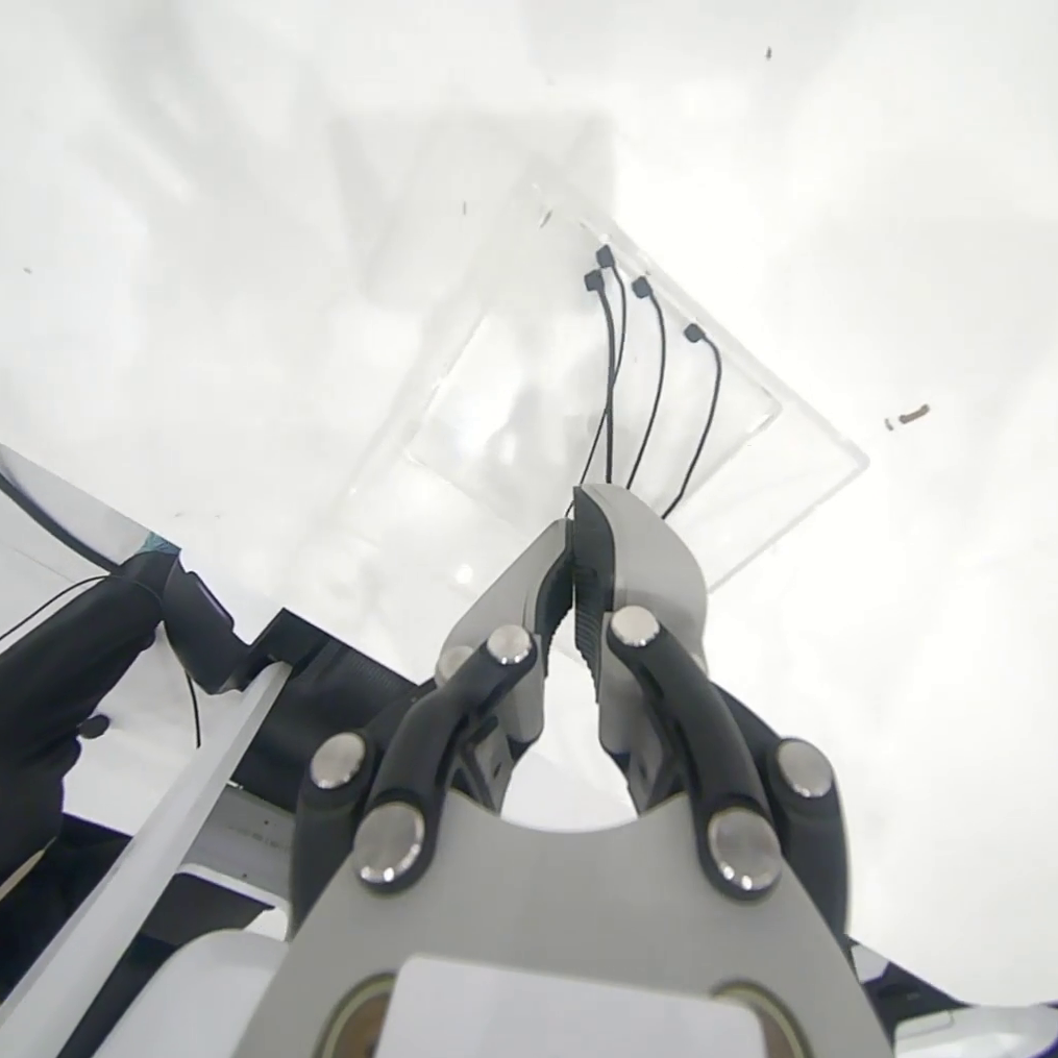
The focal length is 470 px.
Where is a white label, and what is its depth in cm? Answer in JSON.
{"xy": [468, 1030], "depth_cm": 4.2}
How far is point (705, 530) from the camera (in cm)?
16.4
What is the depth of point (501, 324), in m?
0.133
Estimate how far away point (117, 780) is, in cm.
146.8
